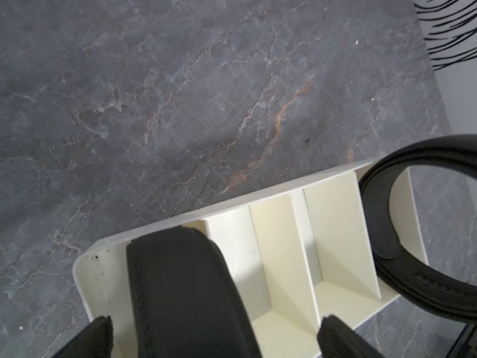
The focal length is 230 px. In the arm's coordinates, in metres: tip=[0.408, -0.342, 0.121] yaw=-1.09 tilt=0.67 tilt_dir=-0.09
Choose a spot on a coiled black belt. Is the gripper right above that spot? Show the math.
Coiled black belt: pixel (429, 289)
Where the gripper would land: (215, 323)
Offset right in the image ≈ 0.202 m
Offset up in the image ≈ -0.016 m, after correcting for the viewing angle (in raw pixels, the point is above the landing spot)
Image right, in the arm's axes = (cos(yaw), sin(yaw)) = (cos(-1.09), sin(-1.09)) = (0.462, -0.887)
Image up, in the arm's axes = (-sin(yaw), cos(yaw)) = (0.887, 0.462)
Move = offset right × image right + offset up × image up = 0.202 × (0.462, -0.887) + (-0.016) × (0.887, 0.462) = (0.079, -0.187) m
New position = tip + move = (0.408, -0.342) + (0.079, -0.187) = (0.487, -0.529) m
Distance to move = √(0.079² + (-0.187)²) = 0.203 m
Lined up (within 0.02 m)? 0.203 ≥ 0.02, so no
